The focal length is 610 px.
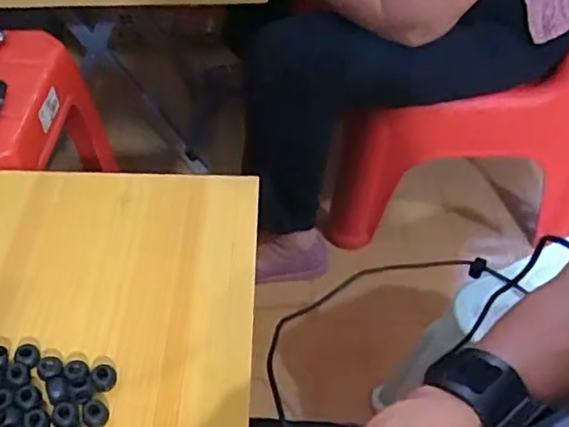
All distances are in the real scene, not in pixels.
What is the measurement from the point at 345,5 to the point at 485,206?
50.2 centimetres

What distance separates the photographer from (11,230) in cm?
48.2

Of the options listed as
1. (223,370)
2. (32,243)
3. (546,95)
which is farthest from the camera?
(546,95)

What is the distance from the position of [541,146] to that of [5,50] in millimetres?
747

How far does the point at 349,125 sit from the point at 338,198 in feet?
0.478

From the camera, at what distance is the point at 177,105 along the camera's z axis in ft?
4.061

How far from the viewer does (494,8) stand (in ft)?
2.508

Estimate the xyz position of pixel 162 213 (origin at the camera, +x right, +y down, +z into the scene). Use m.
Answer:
(-0.103, 0.000, 0.501)

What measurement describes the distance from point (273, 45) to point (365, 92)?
0.145m

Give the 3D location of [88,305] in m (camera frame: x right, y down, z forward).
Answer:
(-0.150, 0.071, 0.445)

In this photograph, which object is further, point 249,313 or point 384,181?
point 384,181

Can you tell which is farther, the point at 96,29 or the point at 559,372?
the point at 96,29

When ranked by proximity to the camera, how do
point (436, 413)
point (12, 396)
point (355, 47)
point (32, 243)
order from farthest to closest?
point (355, 47)
point (32, 243)
point (12, 396)
point (436, 413)

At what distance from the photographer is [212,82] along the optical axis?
1235 millimetres

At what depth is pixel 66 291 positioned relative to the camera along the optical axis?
1.486 ft

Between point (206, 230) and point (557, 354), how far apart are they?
9.89 inches

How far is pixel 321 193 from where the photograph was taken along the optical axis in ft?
3.298

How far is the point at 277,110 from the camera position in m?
0.884

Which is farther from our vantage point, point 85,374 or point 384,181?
point 384,181

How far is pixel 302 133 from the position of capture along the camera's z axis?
0.919 m

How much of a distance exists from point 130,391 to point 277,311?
2.076 ft

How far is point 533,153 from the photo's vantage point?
3.162 ft

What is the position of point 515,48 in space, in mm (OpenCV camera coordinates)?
(278, -207, 828)
